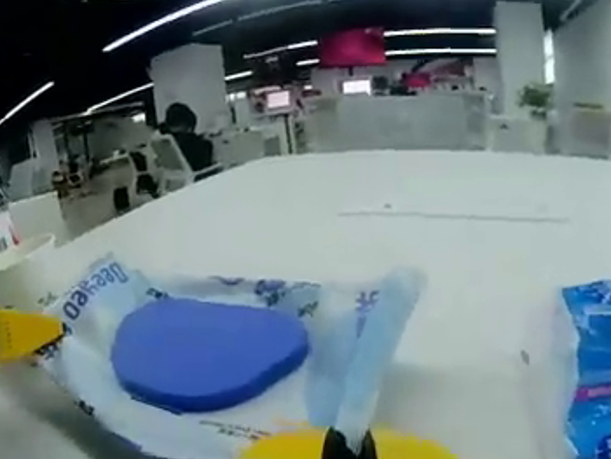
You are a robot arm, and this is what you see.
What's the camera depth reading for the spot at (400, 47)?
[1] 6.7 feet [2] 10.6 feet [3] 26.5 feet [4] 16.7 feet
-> 4
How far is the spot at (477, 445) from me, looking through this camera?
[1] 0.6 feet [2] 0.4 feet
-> 2
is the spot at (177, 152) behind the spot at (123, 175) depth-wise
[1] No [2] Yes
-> 1
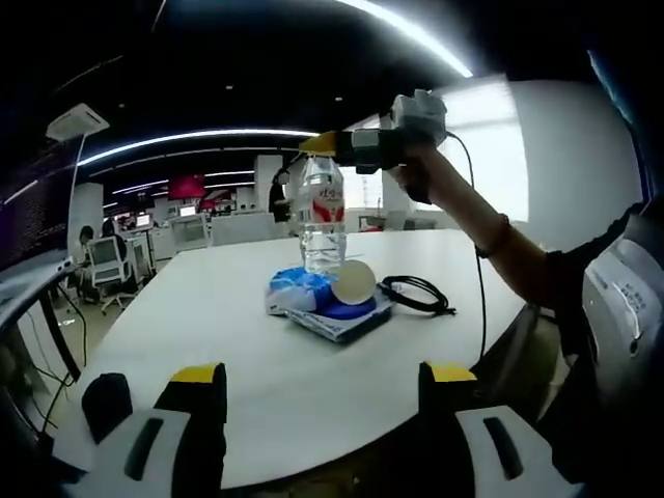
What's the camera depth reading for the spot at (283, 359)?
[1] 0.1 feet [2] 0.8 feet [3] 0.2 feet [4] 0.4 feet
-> 2
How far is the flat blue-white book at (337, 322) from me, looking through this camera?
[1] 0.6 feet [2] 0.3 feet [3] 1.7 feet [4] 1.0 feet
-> 4
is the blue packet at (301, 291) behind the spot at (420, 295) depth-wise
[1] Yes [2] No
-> 2
